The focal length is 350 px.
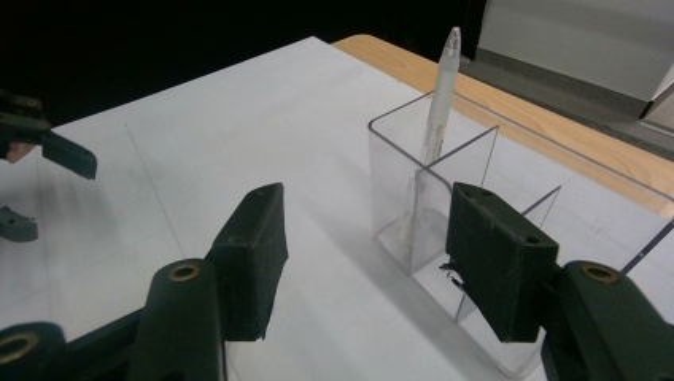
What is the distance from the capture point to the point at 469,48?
1751 mm

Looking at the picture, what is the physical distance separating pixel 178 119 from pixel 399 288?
32.1cm

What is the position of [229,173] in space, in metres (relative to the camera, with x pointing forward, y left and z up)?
(0.327, 0.101, 0.015)

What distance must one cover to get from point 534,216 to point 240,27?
2.947ft

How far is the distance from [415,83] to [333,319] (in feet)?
1.12

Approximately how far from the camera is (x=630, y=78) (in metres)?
1.28

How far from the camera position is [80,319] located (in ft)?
0.77

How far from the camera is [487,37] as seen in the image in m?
1.66

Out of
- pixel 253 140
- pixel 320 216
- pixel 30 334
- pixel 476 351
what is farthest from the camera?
pixel 253 140

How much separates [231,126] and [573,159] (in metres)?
0.32

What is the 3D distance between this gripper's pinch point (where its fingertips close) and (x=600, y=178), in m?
0.12

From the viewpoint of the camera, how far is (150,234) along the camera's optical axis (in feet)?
0.93

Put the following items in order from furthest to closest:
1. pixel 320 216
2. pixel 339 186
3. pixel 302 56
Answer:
pixel 302 56, pixel 339 186, pixel 320 216

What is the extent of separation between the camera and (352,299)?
226 mm

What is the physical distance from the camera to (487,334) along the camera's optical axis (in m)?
0.20

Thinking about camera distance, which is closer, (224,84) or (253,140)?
(253,140)

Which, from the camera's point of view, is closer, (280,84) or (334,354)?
(334,354)

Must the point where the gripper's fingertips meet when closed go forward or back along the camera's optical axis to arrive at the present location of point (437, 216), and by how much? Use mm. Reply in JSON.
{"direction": "forward", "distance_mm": 58}

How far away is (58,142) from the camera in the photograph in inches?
9.94

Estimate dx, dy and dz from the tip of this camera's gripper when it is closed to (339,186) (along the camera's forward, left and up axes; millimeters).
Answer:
(189, 6, 9)

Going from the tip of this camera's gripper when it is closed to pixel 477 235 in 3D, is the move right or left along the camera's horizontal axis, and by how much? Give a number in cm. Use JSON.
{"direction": "right", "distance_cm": 2.6}

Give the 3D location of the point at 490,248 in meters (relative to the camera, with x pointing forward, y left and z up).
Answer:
(0.081, -0.036, -0.014)

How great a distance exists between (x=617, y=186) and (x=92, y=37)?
82.4cm

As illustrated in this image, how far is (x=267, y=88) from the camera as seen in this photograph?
17.21 inches

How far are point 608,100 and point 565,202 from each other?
5.116ft

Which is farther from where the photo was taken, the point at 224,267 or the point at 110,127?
the point at 110,127

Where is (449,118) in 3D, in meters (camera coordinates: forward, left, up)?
(0.205, -0.067, 0.043)
